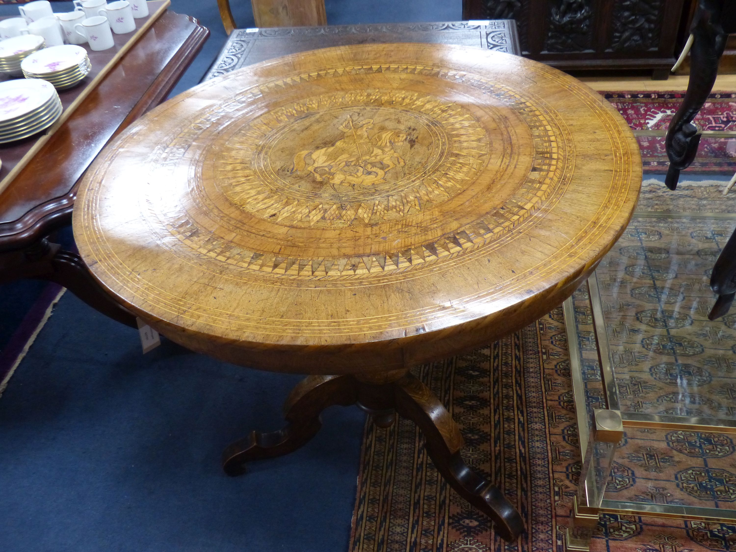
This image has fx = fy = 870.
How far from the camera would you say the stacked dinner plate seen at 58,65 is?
1.95m.
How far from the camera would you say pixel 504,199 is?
1.32m.
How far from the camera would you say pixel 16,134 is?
1.75m.
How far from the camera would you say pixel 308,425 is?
1.70m.
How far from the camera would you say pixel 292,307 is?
1.16m.
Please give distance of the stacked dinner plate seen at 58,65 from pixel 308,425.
0.99m.
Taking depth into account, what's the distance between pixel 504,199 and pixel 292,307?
0.38m.
